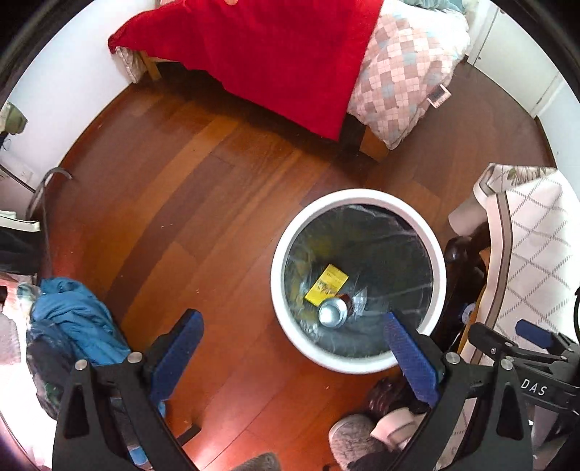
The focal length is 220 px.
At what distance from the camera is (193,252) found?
0.56 metres

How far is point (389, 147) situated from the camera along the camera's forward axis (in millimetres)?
452

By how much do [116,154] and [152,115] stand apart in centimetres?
24.8

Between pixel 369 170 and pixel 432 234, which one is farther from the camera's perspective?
pixel 369 170

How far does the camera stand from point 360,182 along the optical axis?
0.61m

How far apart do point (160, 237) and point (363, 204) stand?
0.56 metres

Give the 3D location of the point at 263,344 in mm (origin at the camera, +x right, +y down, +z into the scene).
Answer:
(-69, 234, 495)

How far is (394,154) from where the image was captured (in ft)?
2.10

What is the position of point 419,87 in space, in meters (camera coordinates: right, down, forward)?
(0.238, -0.298, 0.285)

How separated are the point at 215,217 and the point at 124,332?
1.515 feet

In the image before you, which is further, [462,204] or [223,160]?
[223,160]

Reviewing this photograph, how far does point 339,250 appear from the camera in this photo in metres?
0.45

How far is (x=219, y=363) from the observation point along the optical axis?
48.1 centimetres

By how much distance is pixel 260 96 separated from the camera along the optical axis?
555 mm

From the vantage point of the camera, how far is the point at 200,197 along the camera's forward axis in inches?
23.99

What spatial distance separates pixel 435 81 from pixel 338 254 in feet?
1.36

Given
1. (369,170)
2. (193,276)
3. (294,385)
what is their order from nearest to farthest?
(294,385)
(193,276)
(369,170)

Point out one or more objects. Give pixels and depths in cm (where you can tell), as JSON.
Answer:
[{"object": "dark red soda can", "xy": [334, 313], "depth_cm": 39.6}, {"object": "white round trash bin", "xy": [279, 290], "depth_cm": 26.6}, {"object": "checked pillow", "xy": [402, 76], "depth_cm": 28.7}, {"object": "yellow card", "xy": [326, 284], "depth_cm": 49.5}, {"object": "red blanket", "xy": [261, 51]}]
